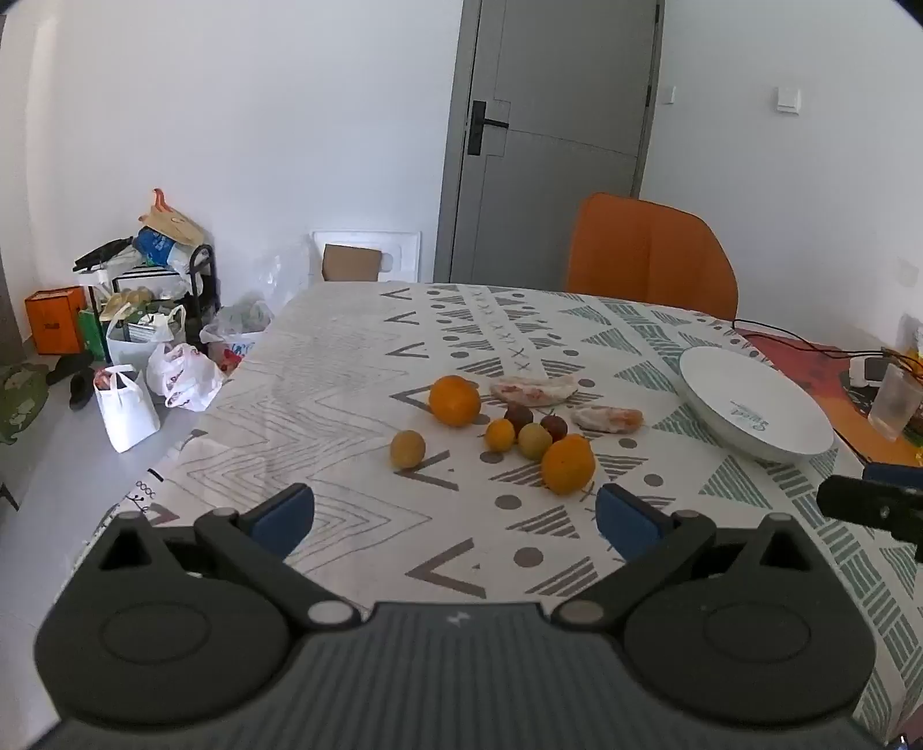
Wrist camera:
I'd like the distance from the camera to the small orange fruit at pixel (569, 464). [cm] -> 28.3 cm
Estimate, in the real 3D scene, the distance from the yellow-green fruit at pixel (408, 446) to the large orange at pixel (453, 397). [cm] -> 5.8 cm
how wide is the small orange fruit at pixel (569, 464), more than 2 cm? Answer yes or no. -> yes
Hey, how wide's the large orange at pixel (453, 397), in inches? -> 1.7 in
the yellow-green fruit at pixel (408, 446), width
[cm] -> 2.5 cm
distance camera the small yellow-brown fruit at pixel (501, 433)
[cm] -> 31.9 cm
